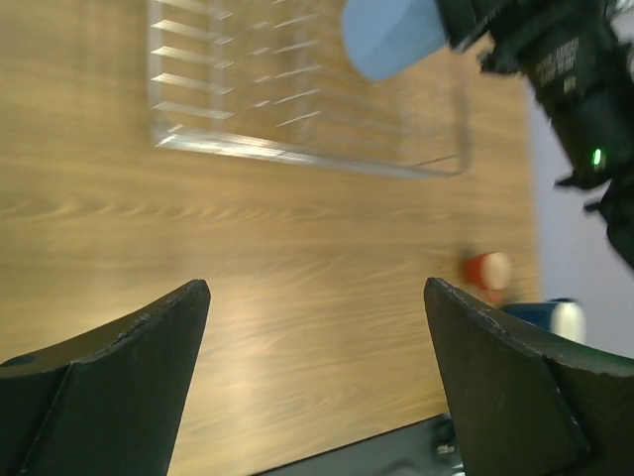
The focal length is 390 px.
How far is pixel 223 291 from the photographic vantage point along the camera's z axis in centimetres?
43.7

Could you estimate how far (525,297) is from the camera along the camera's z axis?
77.5 centimetres

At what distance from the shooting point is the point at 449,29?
30.1 centimetres

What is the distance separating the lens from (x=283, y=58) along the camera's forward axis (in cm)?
50.7

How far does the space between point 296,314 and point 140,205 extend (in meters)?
0.221

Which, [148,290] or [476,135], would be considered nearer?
[148,290]

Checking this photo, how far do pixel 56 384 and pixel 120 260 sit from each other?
354mm

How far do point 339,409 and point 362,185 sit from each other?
0.308m

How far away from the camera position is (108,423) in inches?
3.14

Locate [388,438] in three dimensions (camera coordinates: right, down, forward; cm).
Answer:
(9.7, 28.1, 54.7)

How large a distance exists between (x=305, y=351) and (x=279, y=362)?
3.8cm

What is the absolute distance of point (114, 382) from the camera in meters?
0.082

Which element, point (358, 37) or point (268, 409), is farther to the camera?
point (268, 409)

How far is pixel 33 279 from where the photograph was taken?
0.343 meters

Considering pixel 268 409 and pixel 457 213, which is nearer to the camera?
pixel 268 409

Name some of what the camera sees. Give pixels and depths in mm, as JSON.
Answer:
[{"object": "dark blue mug", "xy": [555, 319], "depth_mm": 620}, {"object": "small orange cup", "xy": [487, 271], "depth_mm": 626}]

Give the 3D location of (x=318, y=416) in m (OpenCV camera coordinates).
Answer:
(-0.003, 0.224, 0.491)

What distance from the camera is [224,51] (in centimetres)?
46.1
